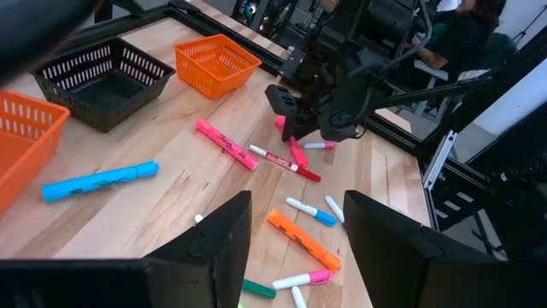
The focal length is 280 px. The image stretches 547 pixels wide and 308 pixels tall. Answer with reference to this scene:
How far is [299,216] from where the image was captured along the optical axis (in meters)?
0.42

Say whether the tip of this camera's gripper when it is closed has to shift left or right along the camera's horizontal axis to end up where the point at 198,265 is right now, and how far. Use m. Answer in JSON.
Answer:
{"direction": "left", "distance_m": 0.025}

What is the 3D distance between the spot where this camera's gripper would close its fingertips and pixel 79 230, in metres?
0.28

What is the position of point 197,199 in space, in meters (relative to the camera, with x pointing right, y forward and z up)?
(-0.102, 0.367, -0.057)

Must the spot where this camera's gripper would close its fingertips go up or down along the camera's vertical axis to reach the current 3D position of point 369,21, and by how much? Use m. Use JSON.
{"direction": "up", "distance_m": 0.199}

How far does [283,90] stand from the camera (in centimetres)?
44.8

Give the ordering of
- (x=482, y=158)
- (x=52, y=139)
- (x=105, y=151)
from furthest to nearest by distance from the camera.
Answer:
(x=482, y=158)
(x=105, y=151)
(x=52, y=139)

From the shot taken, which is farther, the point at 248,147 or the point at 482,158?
the point at 482,158

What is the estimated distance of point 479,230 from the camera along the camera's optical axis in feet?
7.35

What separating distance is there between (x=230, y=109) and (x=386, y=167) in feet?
1.21

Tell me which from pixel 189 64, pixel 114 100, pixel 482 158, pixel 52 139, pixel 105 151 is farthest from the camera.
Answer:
pixel 482 158

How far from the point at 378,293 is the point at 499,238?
2797mm

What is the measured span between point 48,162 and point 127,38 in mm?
332

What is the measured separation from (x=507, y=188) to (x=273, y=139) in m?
0.64

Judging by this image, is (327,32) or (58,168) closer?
(58,168)

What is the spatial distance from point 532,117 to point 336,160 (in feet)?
9.73

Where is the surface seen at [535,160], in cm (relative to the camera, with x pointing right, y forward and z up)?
(62.6, 65.9, -0.9)

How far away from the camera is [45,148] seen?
289 mm

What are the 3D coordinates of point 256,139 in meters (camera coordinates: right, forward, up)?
(-0.033, 0.501, 0.031)

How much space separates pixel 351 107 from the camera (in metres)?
0.39

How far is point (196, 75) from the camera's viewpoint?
0.50 m

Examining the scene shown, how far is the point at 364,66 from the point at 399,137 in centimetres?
43.0

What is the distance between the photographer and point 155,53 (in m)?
0.55

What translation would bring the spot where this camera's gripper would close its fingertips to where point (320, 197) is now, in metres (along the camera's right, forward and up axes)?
(0.067, 0.360, -0.049)

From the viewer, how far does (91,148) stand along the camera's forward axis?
0.35 metres

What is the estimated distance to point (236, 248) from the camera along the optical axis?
78 mm
